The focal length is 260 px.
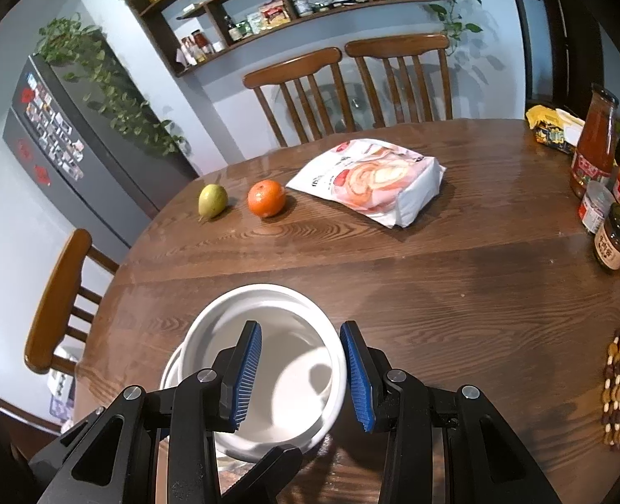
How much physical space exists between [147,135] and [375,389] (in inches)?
55.27

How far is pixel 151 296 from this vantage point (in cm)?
38.4

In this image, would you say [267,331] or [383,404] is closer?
[383,404]

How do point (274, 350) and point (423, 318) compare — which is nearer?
point (274, 350)

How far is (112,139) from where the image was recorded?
33.12 inches

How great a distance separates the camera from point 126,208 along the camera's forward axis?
104.5 centimetres

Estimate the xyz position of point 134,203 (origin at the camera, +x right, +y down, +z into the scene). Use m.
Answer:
(-0.852, -0.244, 1.014)

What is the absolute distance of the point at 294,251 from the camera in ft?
1.09

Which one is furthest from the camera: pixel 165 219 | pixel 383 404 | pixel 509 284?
pixel 165 219

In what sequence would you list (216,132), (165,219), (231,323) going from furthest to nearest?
(216,132) > (165,219) > (231,323)

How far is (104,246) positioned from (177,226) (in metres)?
1.30

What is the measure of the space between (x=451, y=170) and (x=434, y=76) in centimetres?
96.7

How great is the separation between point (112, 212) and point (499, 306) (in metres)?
1.54

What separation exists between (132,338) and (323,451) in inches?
13.95

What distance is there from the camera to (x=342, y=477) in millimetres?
153

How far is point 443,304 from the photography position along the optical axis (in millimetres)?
223

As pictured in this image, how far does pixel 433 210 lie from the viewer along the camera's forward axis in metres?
0.30

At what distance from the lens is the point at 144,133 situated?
97.9cm

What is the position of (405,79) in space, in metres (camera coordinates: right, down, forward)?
(0.401, -0.714, 0.826)

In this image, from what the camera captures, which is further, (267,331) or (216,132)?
(216,132)

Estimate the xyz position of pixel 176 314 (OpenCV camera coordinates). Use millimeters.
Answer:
(-197, 92, 334)

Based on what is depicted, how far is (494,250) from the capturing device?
0.765ft

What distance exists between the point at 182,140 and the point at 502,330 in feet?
4.93
